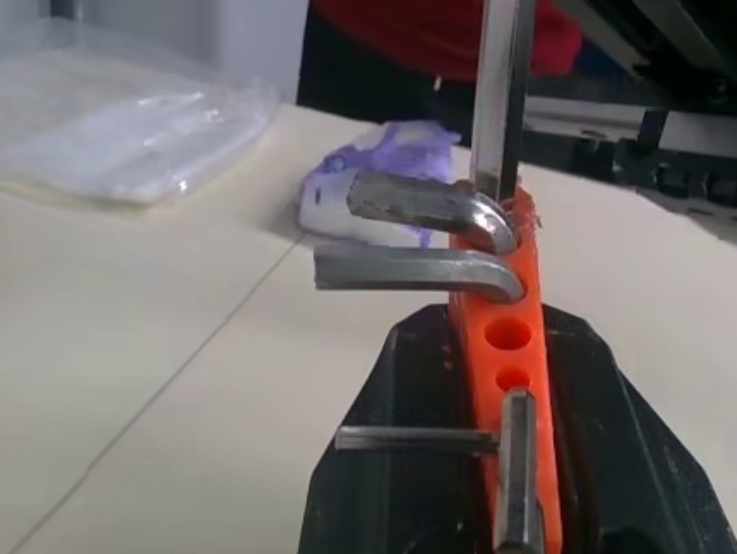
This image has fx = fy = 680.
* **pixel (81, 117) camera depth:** 52 centimeters.
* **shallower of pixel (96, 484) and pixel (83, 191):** Pixel (96, 484).
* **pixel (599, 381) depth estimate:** 7 centimeters.
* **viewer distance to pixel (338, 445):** 7 centimeters.
